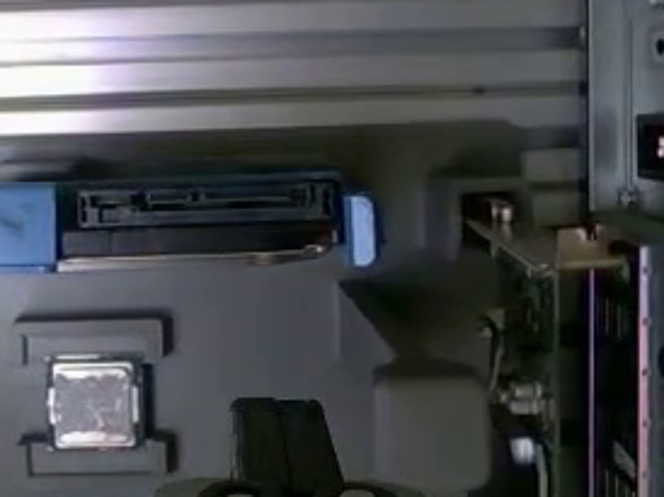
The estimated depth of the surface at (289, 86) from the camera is 375 mm.
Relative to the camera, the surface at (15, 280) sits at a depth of 363 mm.
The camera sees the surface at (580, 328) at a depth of 402 mm.
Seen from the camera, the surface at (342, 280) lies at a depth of 381 mm.
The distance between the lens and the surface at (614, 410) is 373 mm.
